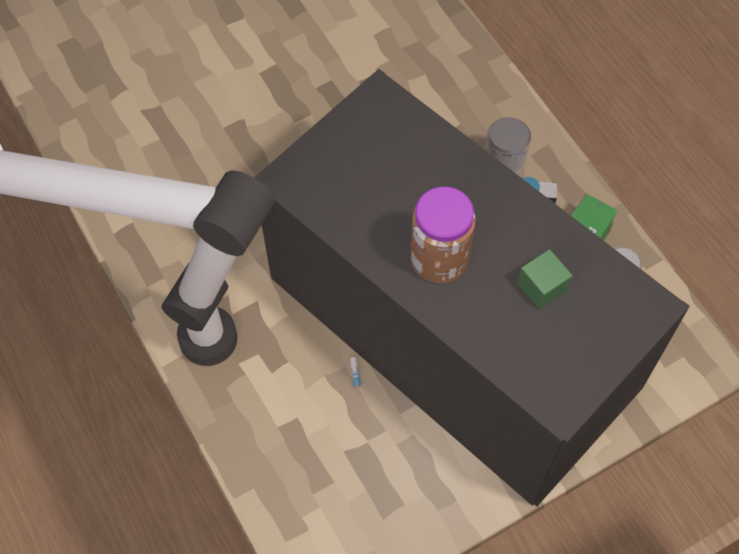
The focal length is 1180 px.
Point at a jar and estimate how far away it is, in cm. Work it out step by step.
Position in the image: (442, 234)
Endpoints: (412, 230), (472, 239)
Apparent size = sqrt((472 - 412)^2 + (239 - 230)^2) = 61 px
Physical size ≈ 7.1 cm
Depth = focal length * physical size / apparent size = 1180 * 7.1 / 61 = 137.3 cm
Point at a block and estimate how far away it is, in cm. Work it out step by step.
Position in the image: (544, 279)
Endpoints: (527, 294), (562, 264)
Apparent size = sqrt((562 - 527)^2 + (294 - 264)^2) = 46 px
Physical size ≈ 5.6 cm
Depth = focal length * physical size / apparent size = 1180 * 5.6 / 46 = 143.7 cm
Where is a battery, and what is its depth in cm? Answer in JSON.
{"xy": [355, 372], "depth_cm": 170.4}
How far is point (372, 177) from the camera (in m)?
1.533
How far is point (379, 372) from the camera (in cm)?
171.2
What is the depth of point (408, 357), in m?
1.567
